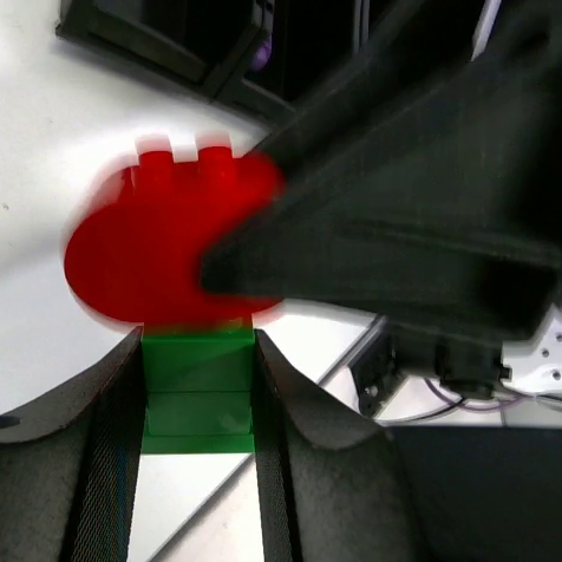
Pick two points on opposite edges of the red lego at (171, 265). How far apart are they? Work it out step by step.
Actual size ≈ 4.2 cm
Edge pixels: (171, 325), (173, 159)
Size in the image = √((173 − 171)² + (325 − 159)²) = 166 px
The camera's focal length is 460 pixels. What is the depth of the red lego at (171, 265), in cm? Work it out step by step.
Distance = focal length × actual size ÷ size in the image = 460 × 4.2 ÷ 166 = 11.6 cm
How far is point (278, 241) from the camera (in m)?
0.103
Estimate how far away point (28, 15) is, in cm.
28.9
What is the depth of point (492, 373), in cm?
46.0
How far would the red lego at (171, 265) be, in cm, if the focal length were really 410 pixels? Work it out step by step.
Distance = focal length × actual size ÷ size in the image = 410 × 4.2 ÷ 166 = 10.4 cm
